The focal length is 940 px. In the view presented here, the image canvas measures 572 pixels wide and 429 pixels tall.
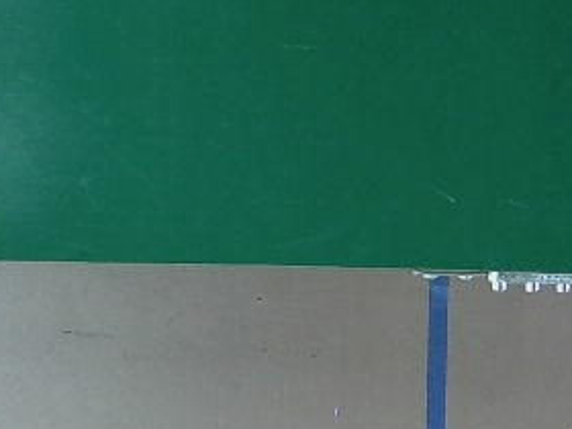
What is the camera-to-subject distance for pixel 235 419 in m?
0.49

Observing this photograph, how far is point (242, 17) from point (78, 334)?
189 mm

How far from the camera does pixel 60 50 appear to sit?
416 mm

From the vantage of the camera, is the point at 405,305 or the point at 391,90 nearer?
the point at 391,90

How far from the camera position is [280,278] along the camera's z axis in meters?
0.49

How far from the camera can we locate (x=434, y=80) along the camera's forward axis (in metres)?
0.42

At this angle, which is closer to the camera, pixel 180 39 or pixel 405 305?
pixel 180 39

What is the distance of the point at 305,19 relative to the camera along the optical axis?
1.365 feet

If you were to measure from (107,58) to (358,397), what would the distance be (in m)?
0.22

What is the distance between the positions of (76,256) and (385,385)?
176mm

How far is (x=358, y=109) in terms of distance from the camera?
0.42 metres

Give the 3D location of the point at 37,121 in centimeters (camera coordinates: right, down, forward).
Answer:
(-11.1, -4.2, 41.9)

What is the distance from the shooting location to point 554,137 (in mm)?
422

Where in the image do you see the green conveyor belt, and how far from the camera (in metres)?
[129,94], 0.418 metres

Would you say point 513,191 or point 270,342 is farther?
point 270,342

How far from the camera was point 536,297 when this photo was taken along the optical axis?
492 millimetres

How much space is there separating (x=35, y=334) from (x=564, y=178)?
0.897 feet

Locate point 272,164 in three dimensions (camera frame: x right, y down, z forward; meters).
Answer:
(-0.006, -0.022, 0.421)
